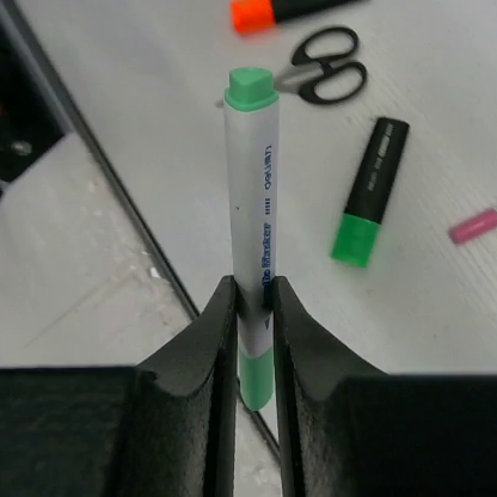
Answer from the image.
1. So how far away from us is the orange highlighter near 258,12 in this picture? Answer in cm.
35.4
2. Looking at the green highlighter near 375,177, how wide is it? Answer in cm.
2.6
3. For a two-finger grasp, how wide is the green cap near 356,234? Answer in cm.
2.4
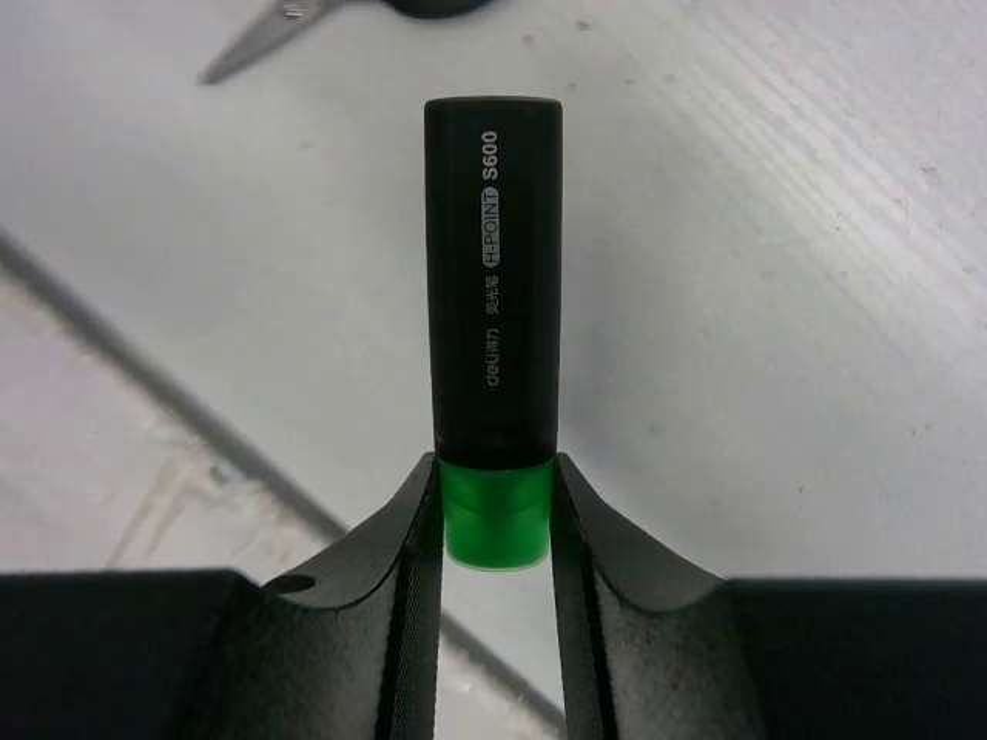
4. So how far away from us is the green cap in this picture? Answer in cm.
12.6
